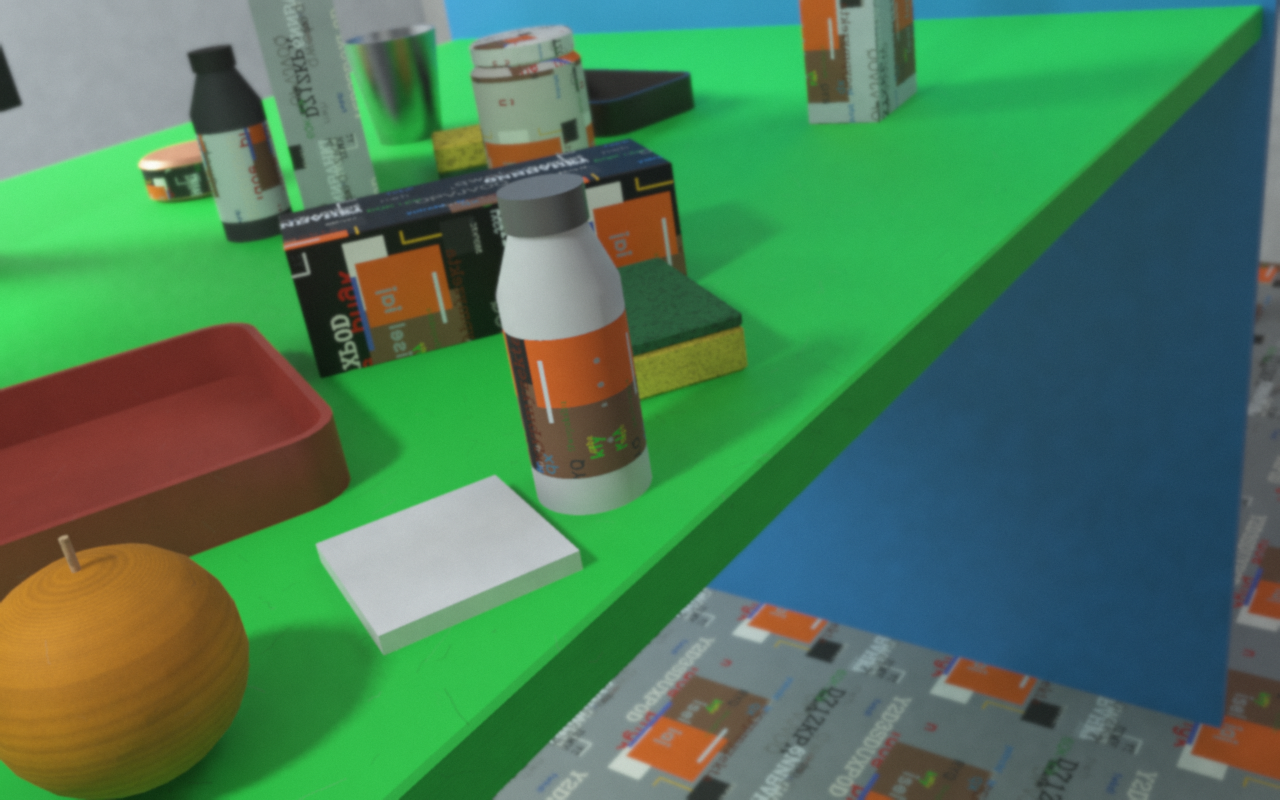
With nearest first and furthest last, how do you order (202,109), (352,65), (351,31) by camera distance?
(202,109) → (352,65) → (351,31)

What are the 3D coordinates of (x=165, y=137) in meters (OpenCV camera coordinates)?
(-0.507, -0.280, 1.288)

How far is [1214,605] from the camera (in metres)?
1.365

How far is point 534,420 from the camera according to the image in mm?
428

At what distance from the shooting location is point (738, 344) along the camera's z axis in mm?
524

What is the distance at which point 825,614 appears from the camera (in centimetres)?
172.4

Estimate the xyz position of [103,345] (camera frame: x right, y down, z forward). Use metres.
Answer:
(-0.307, -0.031, 0.690)

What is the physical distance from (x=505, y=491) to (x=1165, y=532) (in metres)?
1.125

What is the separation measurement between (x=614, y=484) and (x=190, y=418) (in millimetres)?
241

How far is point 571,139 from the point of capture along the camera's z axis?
2.790ft

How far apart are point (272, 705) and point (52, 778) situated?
68 millimetres

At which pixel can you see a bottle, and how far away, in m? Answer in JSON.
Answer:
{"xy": [236, 147], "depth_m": 0.822}

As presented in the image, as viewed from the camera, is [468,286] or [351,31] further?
[351,31]

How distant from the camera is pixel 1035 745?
1.448 m

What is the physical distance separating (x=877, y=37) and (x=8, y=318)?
0.621m

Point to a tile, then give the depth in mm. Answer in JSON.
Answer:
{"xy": [445, 562], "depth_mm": 407}

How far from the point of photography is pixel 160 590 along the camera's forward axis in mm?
318

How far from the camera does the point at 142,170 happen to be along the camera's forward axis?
99.3 cm
